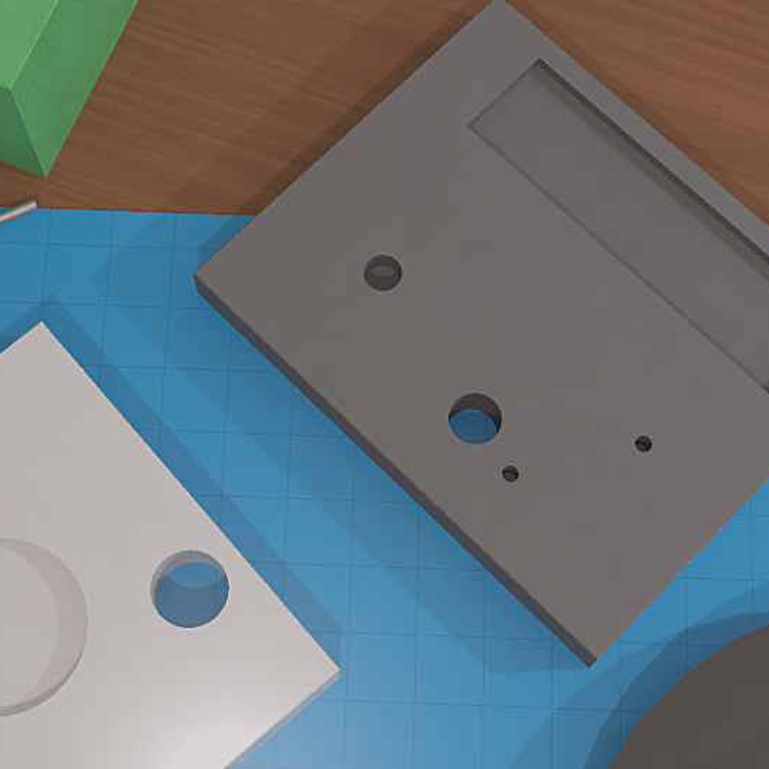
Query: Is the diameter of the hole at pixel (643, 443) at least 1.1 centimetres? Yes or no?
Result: No
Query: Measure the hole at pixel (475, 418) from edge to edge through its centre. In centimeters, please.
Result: 1.6 centimetres
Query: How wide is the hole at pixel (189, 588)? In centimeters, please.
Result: 2.3 centimetres
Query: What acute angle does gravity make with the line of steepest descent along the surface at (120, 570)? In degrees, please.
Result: 90°
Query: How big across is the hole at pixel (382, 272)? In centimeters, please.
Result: 1.2 centimetres
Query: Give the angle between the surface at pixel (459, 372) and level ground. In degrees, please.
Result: 0°
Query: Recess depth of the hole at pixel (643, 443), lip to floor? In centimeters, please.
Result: 0.9 centimetres
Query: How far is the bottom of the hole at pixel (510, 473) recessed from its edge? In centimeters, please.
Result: 0.8 centimetres
